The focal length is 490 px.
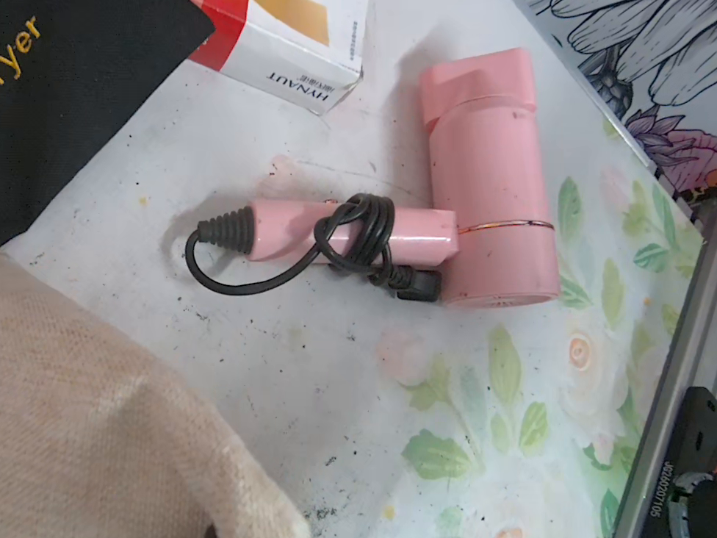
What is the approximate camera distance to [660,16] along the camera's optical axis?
0.525 m

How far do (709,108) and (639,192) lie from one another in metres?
0.121

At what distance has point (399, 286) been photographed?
0.314m

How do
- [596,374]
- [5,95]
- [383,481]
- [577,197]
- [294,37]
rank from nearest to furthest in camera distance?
1. [5,95]
2. [294,37]
3. [383,481]
4. [596,374]
5. [577,197]

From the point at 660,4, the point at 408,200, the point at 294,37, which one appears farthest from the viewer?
the point at 660,4

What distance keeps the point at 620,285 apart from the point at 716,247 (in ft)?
0.532

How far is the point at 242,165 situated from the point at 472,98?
158mm

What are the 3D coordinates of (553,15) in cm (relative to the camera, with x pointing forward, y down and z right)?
(56.0, -23.9, 18.6)

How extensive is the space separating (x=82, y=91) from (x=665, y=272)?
50.3 cm

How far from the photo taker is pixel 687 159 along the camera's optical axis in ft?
2.004

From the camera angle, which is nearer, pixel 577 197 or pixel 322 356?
pixel 322 356

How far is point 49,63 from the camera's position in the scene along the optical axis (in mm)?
218

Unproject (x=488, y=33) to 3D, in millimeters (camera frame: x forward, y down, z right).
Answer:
(447, -182, 101)

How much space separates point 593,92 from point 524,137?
0.837 feet

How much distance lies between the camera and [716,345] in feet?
1.750

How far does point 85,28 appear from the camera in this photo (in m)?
0.221

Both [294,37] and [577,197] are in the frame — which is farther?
[577,197]

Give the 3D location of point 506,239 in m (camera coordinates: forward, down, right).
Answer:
(0.319, -0.016, 0.082)

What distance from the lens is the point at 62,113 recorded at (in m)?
0.220

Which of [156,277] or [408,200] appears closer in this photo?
[156,277]

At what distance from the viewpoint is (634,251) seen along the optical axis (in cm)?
49.7

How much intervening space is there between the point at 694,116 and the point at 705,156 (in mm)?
47

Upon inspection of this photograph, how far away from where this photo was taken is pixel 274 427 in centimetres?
27.7
